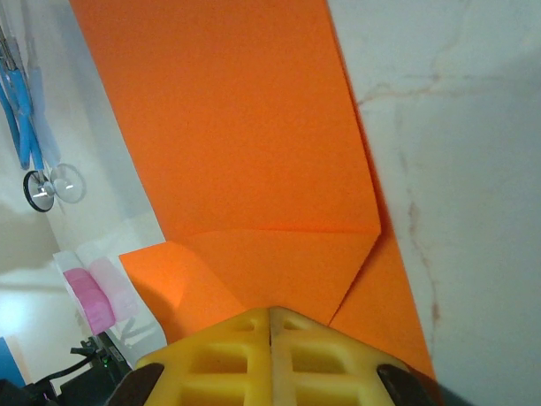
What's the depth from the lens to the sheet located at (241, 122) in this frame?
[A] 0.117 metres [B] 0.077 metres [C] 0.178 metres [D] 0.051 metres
[B]
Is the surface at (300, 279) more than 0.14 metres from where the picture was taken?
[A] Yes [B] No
[B]
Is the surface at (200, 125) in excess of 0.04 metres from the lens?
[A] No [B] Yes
[B]
